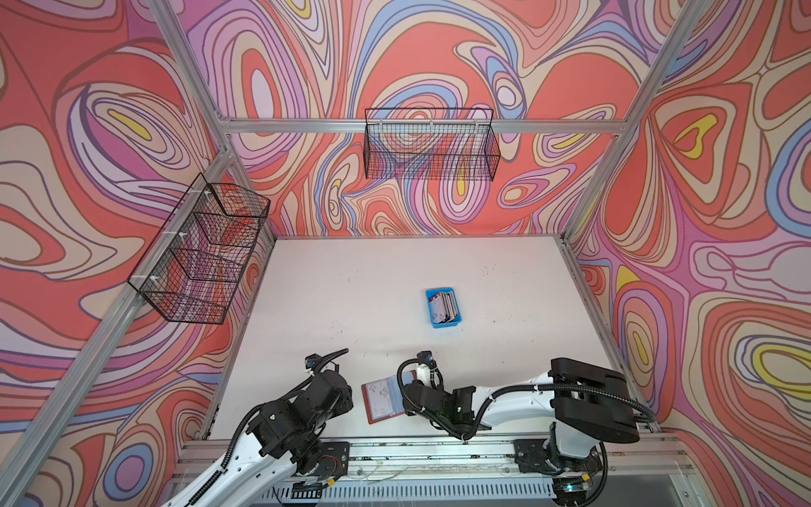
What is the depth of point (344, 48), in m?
0.806
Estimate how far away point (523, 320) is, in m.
1.006
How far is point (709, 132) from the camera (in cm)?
68.9
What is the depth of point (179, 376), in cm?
76.6
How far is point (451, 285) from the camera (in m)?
1.086
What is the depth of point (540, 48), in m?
0.809
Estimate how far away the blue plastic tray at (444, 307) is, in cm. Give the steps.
Edge pixels: (440, 287), (448, 327)
Physical size ≈ 13.5 cm
Apparent size = √((448 - 440)² + (327 - 287)²) = 41 px
Focal length ≈ 310 px
Distance = focal length × physical size / apparent size = 310 × 13.5 / 41 = 102.1 cm
